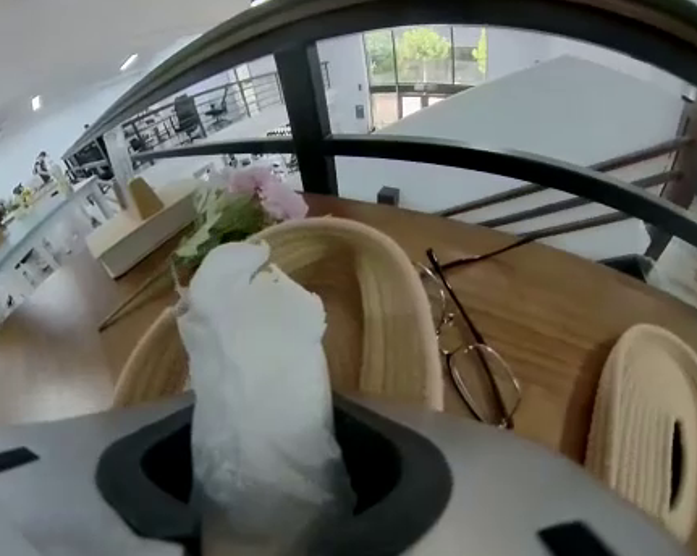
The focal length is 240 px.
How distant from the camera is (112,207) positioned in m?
0.981

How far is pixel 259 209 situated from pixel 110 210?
1.488m

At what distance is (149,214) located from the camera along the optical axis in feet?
0.925

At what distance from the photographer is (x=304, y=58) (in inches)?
11.50

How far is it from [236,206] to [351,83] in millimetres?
8336

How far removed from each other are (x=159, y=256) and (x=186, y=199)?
10.2 centimetres

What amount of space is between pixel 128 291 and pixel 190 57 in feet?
1.346

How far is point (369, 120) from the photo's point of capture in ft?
23.266

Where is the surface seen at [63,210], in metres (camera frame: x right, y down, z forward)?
(-1.356, -0.308, 0.649)

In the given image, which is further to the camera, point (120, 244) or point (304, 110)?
point (304, 110)

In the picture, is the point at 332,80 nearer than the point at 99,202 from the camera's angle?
No

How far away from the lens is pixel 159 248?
30.4cm

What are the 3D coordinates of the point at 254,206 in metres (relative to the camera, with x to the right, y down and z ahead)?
(-0.107, -0.084, 0.262)

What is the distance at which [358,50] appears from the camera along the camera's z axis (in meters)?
5.374

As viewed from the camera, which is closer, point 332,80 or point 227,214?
point 227,214

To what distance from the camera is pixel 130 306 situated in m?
0.224

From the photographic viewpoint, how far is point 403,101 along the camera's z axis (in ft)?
20.509

